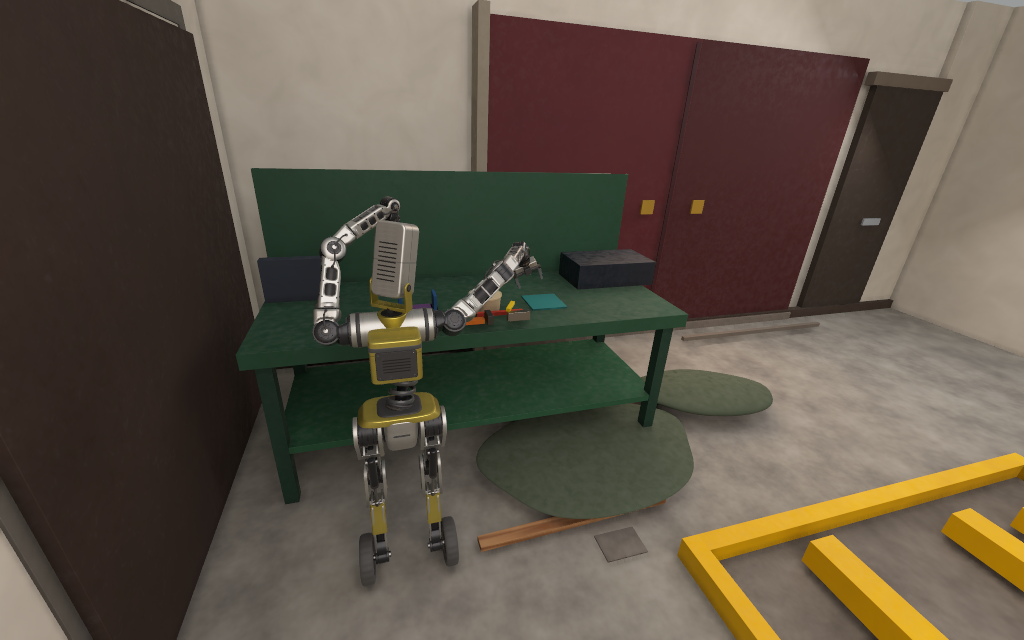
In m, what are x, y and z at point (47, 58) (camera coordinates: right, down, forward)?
(-1.343, -0.756, 1.272)

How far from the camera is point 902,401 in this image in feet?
11.510

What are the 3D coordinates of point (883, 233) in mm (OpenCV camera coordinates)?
(4152, -967, 4918)

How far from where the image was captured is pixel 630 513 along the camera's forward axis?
7.779 feet

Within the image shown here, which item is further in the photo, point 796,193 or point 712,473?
point 796,193

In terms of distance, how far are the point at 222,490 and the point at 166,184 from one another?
152.2 centimetres

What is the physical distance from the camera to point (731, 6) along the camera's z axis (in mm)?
3516

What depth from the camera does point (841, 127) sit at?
4.174 m

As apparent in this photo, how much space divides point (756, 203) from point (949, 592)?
3.280m

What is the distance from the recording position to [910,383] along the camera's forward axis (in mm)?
3774

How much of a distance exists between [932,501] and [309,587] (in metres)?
3.347

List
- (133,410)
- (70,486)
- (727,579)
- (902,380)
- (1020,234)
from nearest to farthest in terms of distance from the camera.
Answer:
(70,486) → (133,410) → (727,579) → (902,380) → (1020,234)

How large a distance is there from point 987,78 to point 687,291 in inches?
145.52

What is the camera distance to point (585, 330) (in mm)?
2366

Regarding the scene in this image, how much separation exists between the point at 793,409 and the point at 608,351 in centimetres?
148.3

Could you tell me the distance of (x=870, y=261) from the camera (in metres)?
5.042

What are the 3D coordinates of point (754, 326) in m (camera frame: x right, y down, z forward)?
(2.608, 0.070, 4.733)

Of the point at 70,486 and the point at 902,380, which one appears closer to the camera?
the point at 70,486

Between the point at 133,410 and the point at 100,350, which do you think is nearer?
the point at 100,350

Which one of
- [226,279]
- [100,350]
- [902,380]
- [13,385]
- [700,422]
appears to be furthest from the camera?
[902,380]

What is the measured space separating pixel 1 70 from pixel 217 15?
203.1 cm

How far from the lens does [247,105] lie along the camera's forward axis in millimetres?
2879

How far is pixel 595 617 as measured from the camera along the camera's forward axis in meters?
1.862
